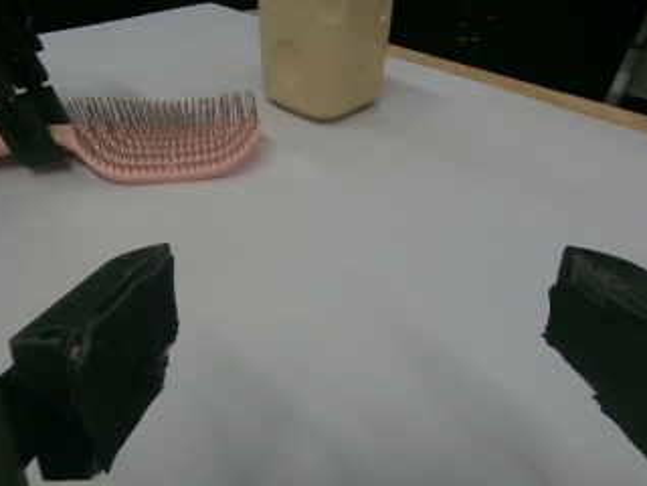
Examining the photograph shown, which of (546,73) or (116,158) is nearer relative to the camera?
(116,158)

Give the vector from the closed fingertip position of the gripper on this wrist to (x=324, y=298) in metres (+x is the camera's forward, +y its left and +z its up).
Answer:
(0.094, 0.007, -0.018)

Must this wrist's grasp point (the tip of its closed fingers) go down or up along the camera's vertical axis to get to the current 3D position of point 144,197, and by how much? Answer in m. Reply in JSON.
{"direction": "up", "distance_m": 0.036}

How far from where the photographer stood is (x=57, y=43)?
47.2cm

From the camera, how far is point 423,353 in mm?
186

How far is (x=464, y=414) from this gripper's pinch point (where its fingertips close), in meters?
0.090

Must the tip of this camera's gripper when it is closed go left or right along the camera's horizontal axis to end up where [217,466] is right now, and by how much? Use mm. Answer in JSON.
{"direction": "left", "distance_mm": 43}

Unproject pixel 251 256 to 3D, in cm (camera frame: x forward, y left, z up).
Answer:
(22.8, 3.7, -0.7)

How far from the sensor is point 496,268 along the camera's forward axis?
22.7 cm

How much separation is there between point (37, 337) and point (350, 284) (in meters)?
0.163

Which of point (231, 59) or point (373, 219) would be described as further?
point (231, 59)

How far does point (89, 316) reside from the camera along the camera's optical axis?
6.4 cm

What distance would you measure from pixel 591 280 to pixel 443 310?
0.421ft

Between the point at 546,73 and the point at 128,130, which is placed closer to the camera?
the point at 128,130

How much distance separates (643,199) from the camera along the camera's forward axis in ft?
0.923

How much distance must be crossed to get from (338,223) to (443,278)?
6.6 cm

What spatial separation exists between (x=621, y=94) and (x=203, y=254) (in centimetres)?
168.0

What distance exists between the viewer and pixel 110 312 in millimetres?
67

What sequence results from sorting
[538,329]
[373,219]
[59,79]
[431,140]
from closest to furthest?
1. [538,329]
2. [373,219]
3. [431,140]
4. [59,79]

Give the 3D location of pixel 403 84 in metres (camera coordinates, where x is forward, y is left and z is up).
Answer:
(0.414, -0.075, 0.149)

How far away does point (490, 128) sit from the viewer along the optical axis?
1.146ft

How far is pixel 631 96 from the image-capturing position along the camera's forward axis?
4.794ft

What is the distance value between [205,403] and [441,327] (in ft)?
0.346

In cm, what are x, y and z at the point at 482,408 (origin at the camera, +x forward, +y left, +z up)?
(16.8, -6.1, -6.3)

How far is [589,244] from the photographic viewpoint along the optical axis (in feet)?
0.802

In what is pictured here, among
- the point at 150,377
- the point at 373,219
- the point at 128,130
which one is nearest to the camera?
the point at 150,377

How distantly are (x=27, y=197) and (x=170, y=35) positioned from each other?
0.327 metres
